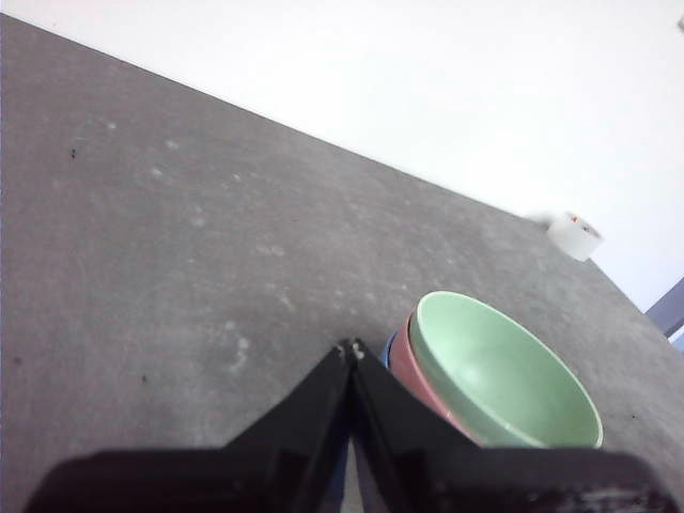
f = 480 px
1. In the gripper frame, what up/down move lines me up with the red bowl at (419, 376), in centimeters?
down by 10.9 centimetres
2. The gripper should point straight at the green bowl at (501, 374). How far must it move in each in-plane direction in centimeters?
right by 13.0 centimetres, down by 16.9 centimetres
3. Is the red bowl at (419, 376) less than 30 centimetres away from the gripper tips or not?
yes
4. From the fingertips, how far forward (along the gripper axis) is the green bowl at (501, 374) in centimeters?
24.1 centimetres
